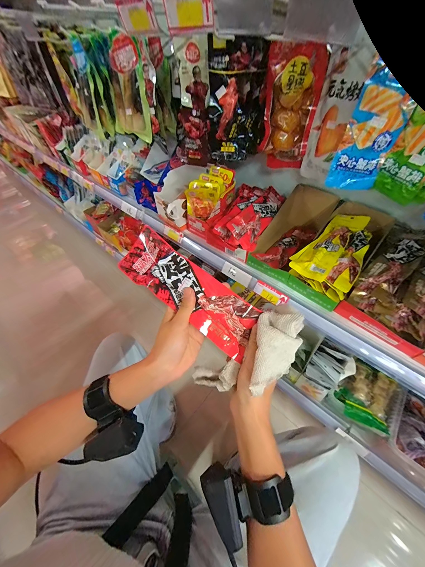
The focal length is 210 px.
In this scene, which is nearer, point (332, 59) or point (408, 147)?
point (408, 147)

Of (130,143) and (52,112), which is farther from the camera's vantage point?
(52,112)

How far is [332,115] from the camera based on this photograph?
16.34 inches

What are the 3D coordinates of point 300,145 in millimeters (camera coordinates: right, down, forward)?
(202, -315, 489)

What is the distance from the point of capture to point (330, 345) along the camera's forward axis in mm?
648

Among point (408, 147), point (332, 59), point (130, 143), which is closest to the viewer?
point (408, 147)

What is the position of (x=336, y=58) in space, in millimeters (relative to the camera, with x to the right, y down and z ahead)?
(225, -408, 390)

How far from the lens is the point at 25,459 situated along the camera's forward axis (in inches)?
10.33

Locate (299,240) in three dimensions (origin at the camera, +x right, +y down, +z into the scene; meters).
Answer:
(0.255, -0.124, 0.627)

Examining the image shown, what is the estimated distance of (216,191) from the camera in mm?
607

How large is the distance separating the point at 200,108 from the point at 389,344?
0.671 meters

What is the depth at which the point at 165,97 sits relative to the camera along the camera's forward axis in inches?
23.43

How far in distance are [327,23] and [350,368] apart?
687 mm

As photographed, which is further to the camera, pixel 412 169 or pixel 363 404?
pixel 363 404

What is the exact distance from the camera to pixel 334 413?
66.4cm

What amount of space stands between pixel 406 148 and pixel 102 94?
0.718m

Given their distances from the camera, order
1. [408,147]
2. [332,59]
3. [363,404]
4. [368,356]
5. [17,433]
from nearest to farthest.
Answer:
1. [17,433]
2. [408,147]
3. [332,59]
4. [368,356]
5. [363,404]

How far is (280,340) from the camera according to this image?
0.822 ft

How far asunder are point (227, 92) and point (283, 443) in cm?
71.0

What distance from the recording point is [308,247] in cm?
51.2

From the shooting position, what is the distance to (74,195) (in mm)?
1305

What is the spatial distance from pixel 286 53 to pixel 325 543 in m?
0.837

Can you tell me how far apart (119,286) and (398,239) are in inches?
49.60
